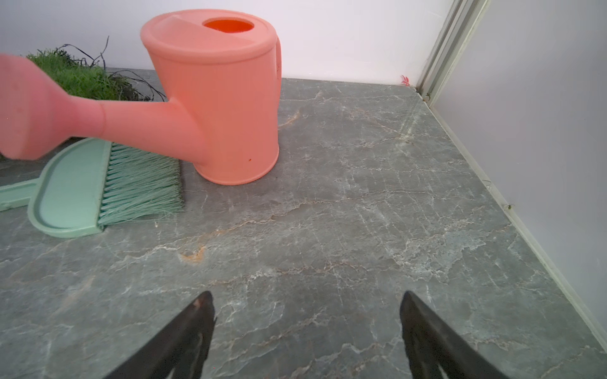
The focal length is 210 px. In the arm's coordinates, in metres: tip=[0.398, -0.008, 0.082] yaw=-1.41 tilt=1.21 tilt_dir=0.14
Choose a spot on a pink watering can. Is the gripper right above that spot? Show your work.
Pink watering can: pixel (223, 99)
Spot straight below the gripper: (300, 336)
Gap right in the image ~ -0.061 m
Gap up in the image ~ 0.114 m
Image right, in the arm's axes = (cos(yaw), sin(yaw)) = (cos(-1.41), sin(-1.41)) = (0.160, -0.987)
Image up, in the arm's axes = (-sin(yaw), cos(yaw)) = (0.987, 0.160)
Move = gap right * image right + gap up * image up = -0.061 * (0.160, -0.987) + 0.114 * (0.987, 0.160) = (0.103, 0.078) m
Target = tip + move = (0.398, -0.008) + (0.103, 0.078) = (0.501, 0.070) m
Distance to move = sqrt(0.103**2 + 0.078**2) = 0.129 m
Lined up (within 0.02 m)? 0.129 >= 0.02, so no
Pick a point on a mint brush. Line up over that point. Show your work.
Mint brush: pixel (99, 187)
Spot straight below the gripper: (300, 336)
Gap right in the image ~ -0.188 m
Gap up in the image ~ 0.101 m
Image right, in the arm's axes = (cos(yaw), sin(yaw)) = (cos(-1.41), sin(-1.41)) = (0.160, -0.987)
Image up, in the arm's axes = (-sin(yaw), cos(yaw)) = (0.987, 0.160)
Move = gap right * image right + gap up * image up = -0.188 * (0.160, -0.987) + 0.101 * (0.987, 0.160) = (0.070, 0.202) m
Target = tip + move = (0.398, -0.008) + (0.070, 0.202) = (0.468, 0.194) m
Distance to move = sqrt(0.070**2 + 0.202**2) = 0.214 m
Lined up before the move (within 0.02 m)? 0.214 >= 0.02, so no
